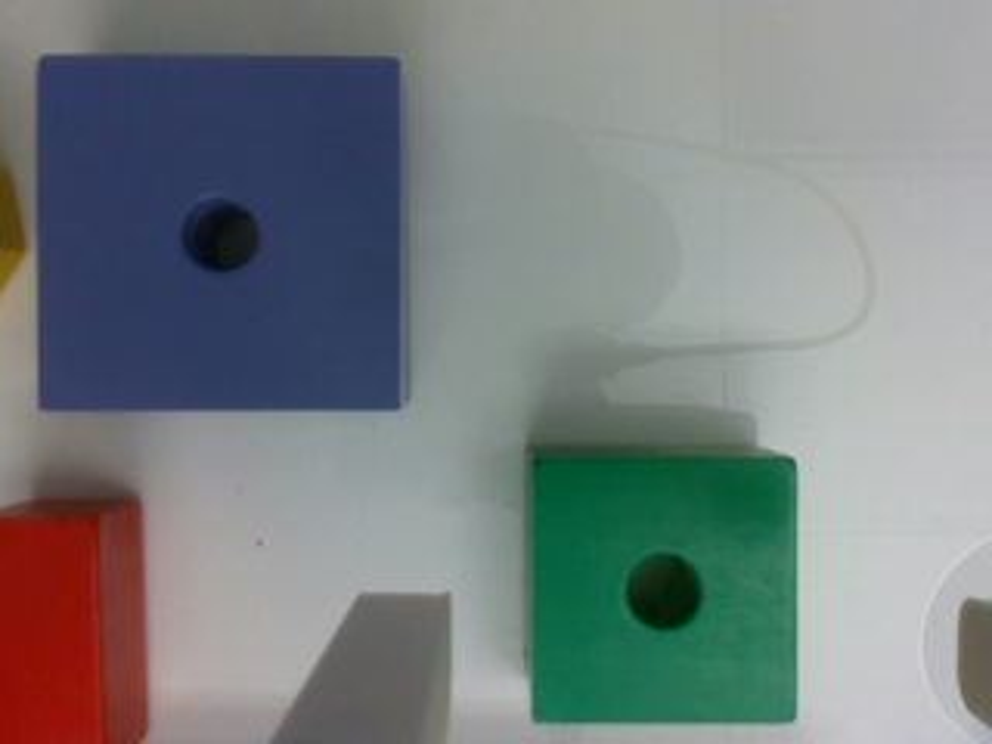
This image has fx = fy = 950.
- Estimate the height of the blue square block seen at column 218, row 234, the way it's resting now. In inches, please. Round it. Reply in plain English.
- I'd say 1 inch.
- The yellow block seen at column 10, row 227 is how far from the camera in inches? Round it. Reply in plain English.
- The yellow block seen at column 10, row 227 sits about 9 inches away.
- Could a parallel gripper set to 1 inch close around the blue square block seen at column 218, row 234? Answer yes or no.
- no
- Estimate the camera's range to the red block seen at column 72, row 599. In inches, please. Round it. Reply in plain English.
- It's 8 inches away.
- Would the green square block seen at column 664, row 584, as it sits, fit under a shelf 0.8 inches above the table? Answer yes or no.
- no
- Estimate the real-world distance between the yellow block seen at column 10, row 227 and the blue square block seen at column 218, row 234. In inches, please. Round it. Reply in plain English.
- About 2 inches apart.
